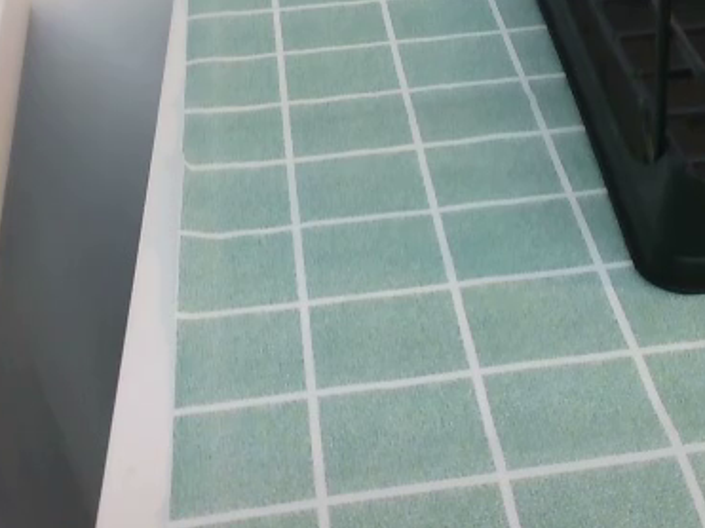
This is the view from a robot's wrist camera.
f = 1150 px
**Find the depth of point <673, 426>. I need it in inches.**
12.0 in

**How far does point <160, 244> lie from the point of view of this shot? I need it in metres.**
0.365 m

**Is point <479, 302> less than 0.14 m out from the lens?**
no

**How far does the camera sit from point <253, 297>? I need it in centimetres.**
34.3 cm

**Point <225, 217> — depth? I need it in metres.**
0.374 m

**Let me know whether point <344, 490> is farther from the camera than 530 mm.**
no

